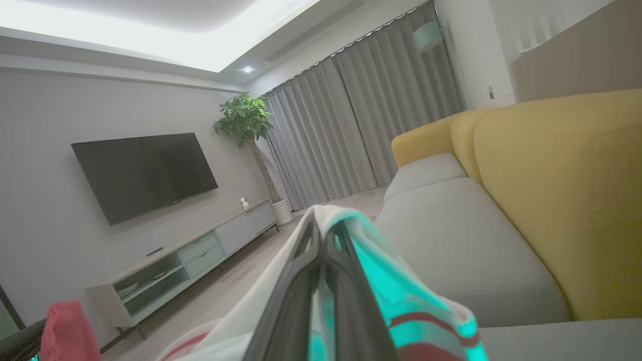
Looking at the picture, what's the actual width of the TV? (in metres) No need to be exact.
The TV is approximately 0.7m in width.
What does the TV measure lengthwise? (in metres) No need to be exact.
The longest visible dimension of the TV is 1.2m.
